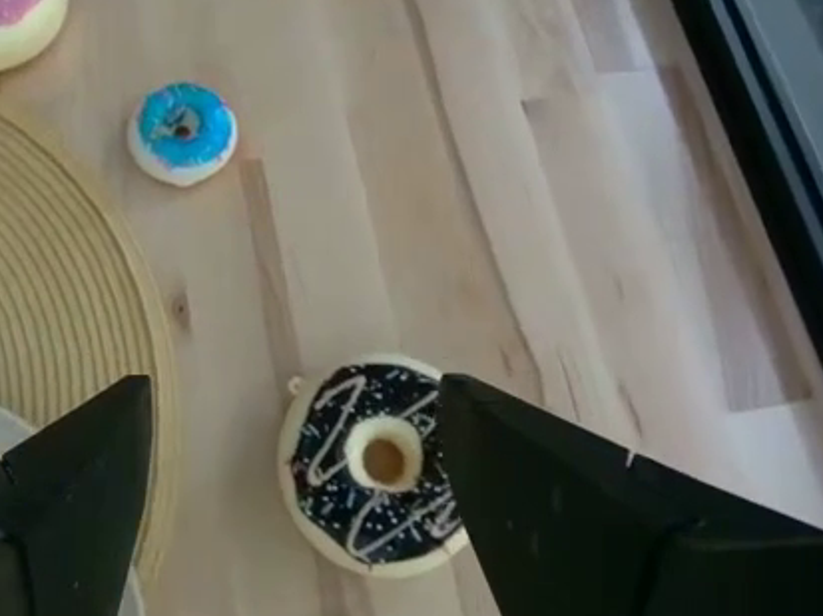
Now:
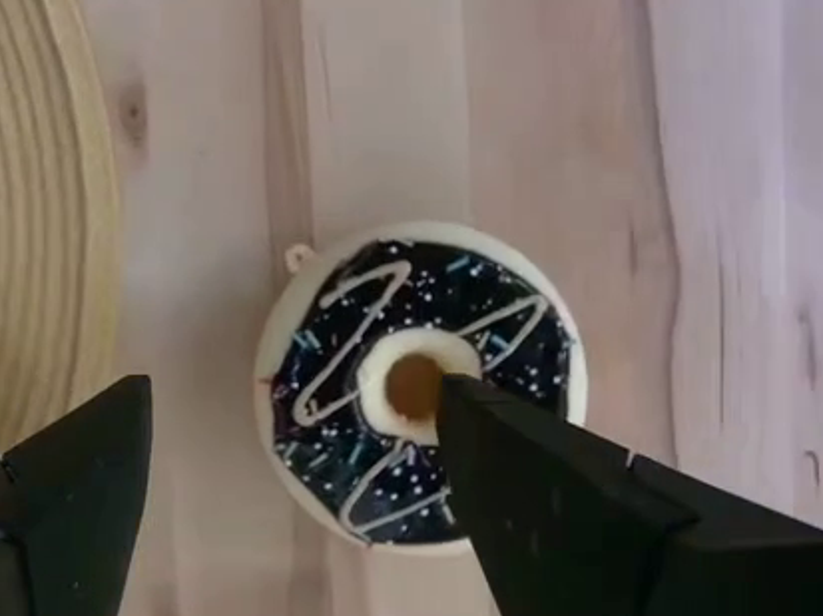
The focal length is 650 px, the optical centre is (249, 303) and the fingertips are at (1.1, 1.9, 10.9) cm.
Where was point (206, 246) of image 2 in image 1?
[235, 386]
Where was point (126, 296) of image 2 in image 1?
[189, 421]
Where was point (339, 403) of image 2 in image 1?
[335, 468]
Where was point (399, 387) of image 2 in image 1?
[371, 458]
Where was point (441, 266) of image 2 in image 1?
[383, 375]
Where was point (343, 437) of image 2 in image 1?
[341, 490]
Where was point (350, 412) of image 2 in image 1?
[343, 473]
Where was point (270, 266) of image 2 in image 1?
[278, 396]
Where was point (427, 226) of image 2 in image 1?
[371, 355]
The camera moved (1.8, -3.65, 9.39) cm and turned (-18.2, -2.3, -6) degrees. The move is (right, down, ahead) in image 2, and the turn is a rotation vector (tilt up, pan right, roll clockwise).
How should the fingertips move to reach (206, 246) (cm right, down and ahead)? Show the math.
In image 1: (235, 386)
Lens distortion: small
With the camera's turn undone = (235, 386) rotated by (18.2, 2.3, 6) degrees = (264, 177)
Shift in y = 177 - 246 = -69 px
Pixels from centre = 177 - 303 = -126 px
Depth = (focal length * move down - pixels from centre * move ahead) / shift = (650 * (-3.65) - (-126) * 9.39) / (-69) = (-2372.5 - (-1183.14)) / (-69) = -1189.36 / (-69) = 17.2 cm
Right of the camera = (x - centre x) * depth / focal length = (206 - 249) * 17.2 / 650 = -1.1 cm
Down from the camera = (y - centre y) * depth / focal length = (246 - 303) * 17.2 / 650 = -1.5 cm
From the fingertips = (right, down, depth) - fingertips = (-1.1, -1.5, 17.2) - (1.1, 1.9, 10.9) = (-2.2, -3.4, 6.3) cm
Would closing now pinch that exact spot? no
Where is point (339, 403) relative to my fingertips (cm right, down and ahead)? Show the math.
In image 1: (335, 468)
Lens distortion: small
With the camera's turn undone = (335, 468) rotated by (18.2, 2.3, 6) degrees = (352, 268)
Shift in y = 268 - 403 = -135 px
Pixels from centre = 268 - 303 = -35 px
Depth = (focal length * move down - pixels from centre * move ahead) / shift = (650 * (-3.65) - (-35) * 9.39) / (-135) = (-2372.5 - (-328.65)) / (-135) = -2043.85 / (-135) = 15.1 cm
Right of the camera = (x - centre x) * depth / focal length = (339 - 249) * 15.1 / 650 = 2.1 cm
Down from the camera = (y - centre y) * depth / focal length = (403 - 303) * 15.1 / 650 = 2.3 cm
From the fingertips = (right, down, depth) - fingertips = (2.1, 2.3, 15.1) - (1.1, 1.9, 10.9) = (1.0, 0.4, 4.2) cm
Would closing now pinch that exact spot? no
